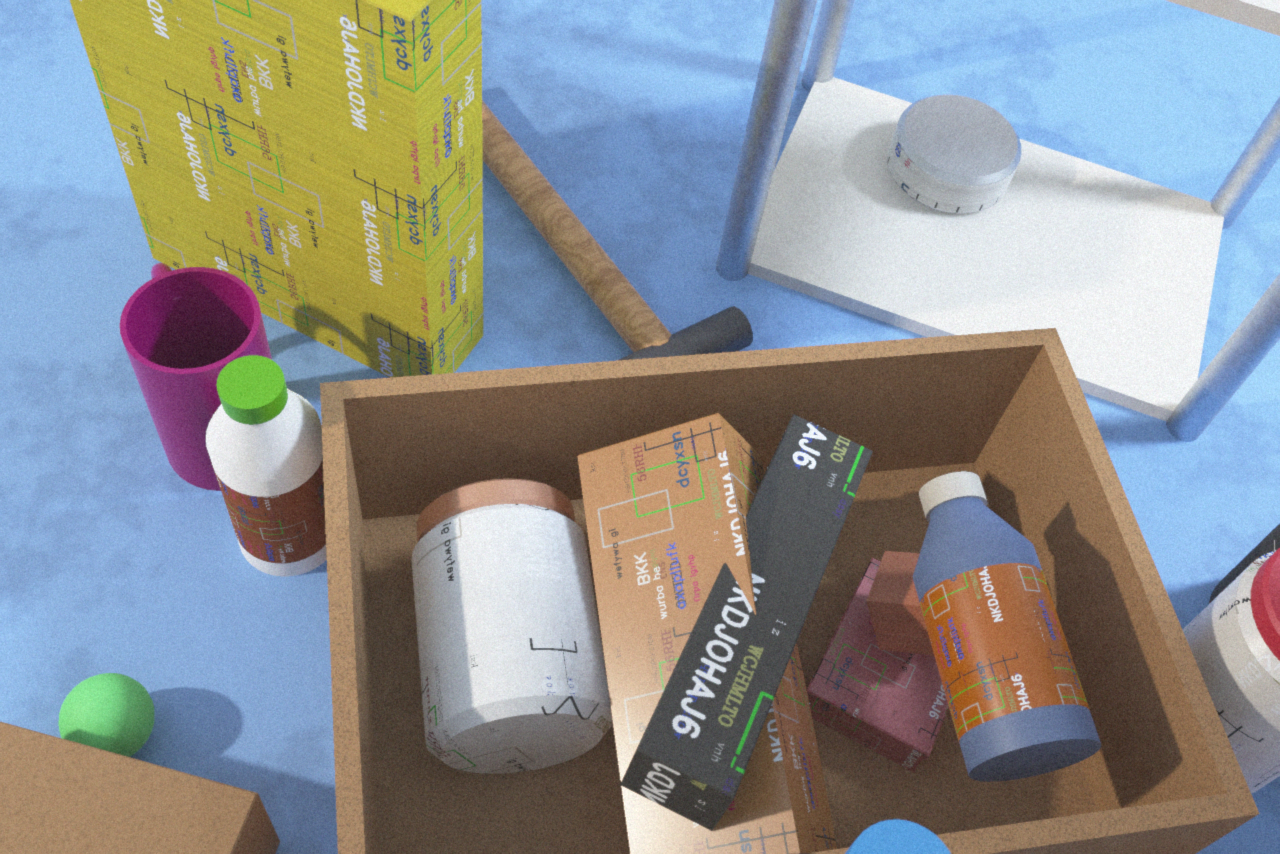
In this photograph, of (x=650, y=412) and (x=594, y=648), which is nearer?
(x=594, y=648)

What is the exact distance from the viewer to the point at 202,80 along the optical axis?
643 mm

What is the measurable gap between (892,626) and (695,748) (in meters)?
0.15

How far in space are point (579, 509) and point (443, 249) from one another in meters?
0.16

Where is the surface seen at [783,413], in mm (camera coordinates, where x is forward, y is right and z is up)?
(698, 77, 7)

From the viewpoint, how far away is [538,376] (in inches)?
25.23

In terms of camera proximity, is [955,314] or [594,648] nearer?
[594,648]

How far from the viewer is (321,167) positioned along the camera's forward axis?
650 millimetres

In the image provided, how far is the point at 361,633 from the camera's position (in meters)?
0.61

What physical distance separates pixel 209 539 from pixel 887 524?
37.8 centimetres

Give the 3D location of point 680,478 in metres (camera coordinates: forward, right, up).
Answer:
(0.627, 0.019, -0.025)

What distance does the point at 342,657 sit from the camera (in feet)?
1.81

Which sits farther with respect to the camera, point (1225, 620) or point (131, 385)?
point (131, 385)

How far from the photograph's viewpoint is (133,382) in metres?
0.76

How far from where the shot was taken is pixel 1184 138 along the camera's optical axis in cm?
96.2

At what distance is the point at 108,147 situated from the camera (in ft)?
2.81

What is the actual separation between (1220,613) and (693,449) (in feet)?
0.85
